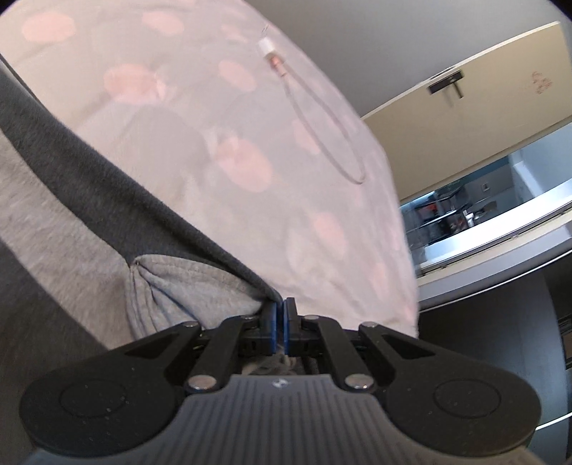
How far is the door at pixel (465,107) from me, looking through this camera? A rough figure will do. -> Around 1217 millimetres.
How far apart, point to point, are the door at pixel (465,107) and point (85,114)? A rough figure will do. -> About 1831 millimetres apart.
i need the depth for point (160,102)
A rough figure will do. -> 219 millimetres, roughly.
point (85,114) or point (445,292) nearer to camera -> I'd say point (85,114).
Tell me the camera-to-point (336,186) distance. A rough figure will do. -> It's about 437 millimetres away.
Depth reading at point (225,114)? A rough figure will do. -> Somewhere near 286 millimetres.
